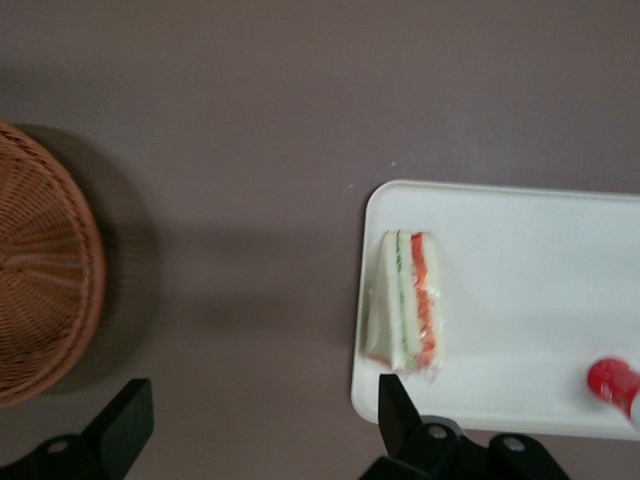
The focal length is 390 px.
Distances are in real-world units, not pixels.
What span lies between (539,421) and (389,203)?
300mm

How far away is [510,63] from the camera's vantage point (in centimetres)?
39.0

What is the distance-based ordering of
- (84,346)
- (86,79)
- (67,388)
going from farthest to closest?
(67,388) > (86,79) > (84,346)

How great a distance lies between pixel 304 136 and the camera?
40.2 centimetres

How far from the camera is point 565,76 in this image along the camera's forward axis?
0.390 m

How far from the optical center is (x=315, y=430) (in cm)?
44.2

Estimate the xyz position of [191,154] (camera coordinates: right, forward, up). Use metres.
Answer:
(-0.138, 0.406, 0.095)

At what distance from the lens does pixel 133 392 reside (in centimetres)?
13.1

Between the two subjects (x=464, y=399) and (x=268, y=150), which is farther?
(x=464, y=399)

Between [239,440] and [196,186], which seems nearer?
[196,186]

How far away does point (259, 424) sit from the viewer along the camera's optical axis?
44.2cm

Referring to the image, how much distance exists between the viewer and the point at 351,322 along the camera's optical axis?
1.398ft

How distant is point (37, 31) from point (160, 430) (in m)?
0.445

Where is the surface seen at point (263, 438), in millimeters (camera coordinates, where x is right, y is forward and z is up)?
(-68, 444, -223)

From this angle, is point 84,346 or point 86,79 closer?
point 84,346

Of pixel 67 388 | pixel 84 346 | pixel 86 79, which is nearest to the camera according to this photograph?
pixel 84 346

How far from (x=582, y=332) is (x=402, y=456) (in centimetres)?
42.3

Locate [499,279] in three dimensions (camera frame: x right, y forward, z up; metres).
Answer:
(0.190, 0.415, -0.037)

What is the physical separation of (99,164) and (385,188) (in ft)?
0.992

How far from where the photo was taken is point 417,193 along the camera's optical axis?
0.405 metres

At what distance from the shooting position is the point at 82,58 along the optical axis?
0.395m

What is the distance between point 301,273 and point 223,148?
155 mm

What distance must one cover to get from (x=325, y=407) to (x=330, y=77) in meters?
0.358
